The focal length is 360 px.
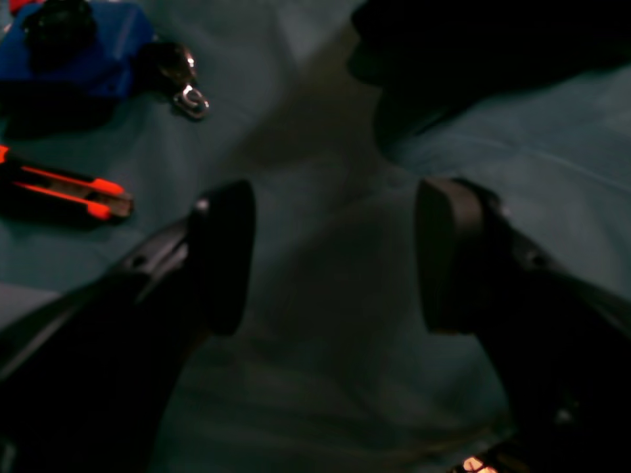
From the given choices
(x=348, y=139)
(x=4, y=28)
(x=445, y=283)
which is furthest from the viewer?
(x=4, y=28)

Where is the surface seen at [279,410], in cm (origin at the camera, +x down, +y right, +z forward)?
(11.1, -2.3, 22.9)

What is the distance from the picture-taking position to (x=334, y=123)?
0.313 metres

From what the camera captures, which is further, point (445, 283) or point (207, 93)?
point (207, 93)

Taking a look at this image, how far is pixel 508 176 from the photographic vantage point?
27.0 cm

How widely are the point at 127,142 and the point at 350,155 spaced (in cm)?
20.1

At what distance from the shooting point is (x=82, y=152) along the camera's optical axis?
1.108 ft

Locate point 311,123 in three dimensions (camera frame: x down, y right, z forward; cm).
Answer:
(-10.0, -0.2, 31.7)

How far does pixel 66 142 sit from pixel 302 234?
24.2cm

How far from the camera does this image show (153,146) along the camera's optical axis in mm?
330

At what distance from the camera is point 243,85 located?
1.131 feet

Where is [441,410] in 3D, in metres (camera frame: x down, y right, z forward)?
(0.109, 0.079, 0.214)

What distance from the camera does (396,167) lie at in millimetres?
287

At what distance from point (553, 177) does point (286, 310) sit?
0.753 feet

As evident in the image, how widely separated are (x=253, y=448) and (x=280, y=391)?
0.117 feet

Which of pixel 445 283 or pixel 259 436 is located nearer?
pixel 445 283

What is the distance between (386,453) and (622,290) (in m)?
0.193

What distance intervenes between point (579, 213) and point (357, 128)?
18.7 centimetres

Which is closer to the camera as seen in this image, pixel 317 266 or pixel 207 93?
pixel 317 266

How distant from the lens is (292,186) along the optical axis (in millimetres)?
294

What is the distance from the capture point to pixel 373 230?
26.7 cm

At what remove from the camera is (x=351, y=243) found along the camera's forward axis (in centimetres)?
26.6

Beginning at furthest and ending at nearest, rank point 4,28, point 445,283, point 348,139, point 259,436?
point 4,28 → point 348,139 → point 259,436 → point 445,283
